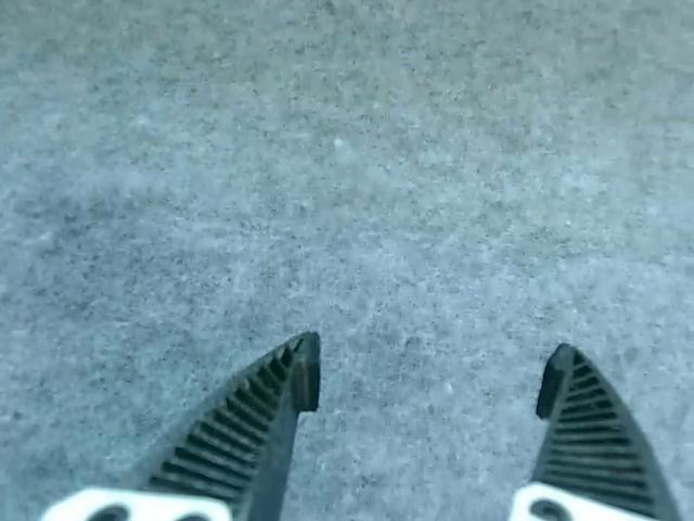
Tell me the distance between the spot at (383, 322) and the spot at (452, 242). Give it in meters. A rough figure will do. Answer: I'd say 0.04 meters.
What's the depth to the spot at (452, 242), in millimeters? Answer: The depth is 190 millimeters.
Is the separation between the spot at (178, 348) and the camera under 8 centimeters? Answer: no
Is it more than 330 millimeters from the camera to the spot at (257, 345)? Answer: no
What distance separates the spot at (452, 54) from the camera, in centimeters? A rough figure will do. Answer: That's 24 centimeters.
